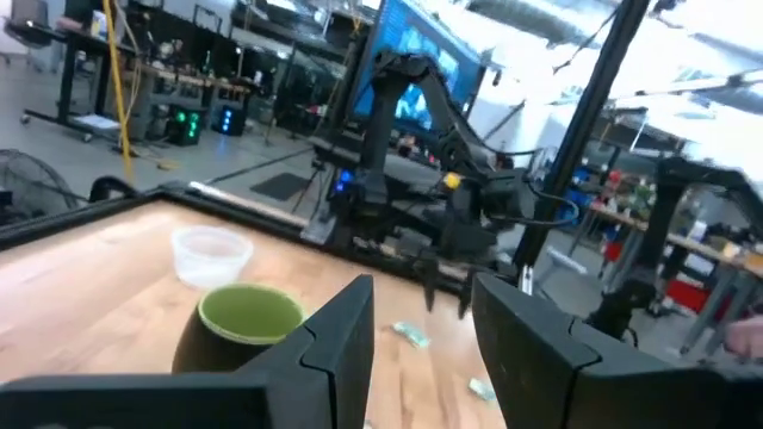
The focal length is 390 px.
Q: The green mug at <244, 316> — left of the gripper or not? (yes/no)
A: yes
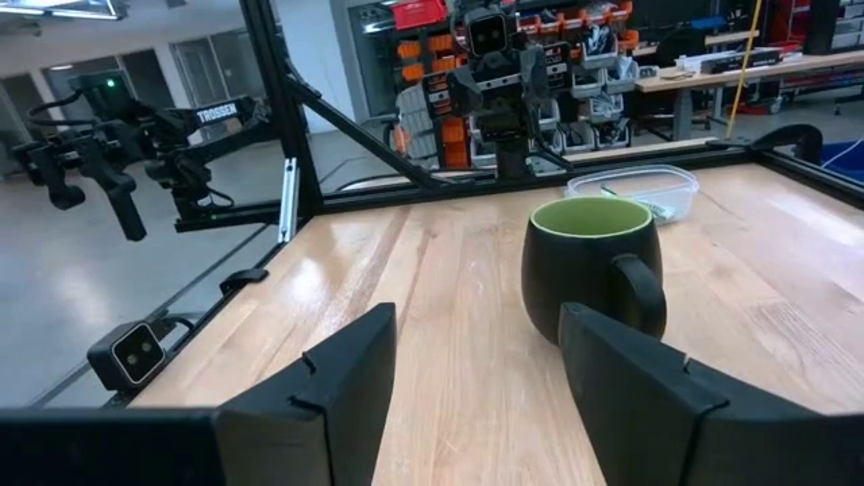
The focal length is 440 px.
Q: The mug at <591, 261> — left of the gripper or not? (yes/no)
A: no
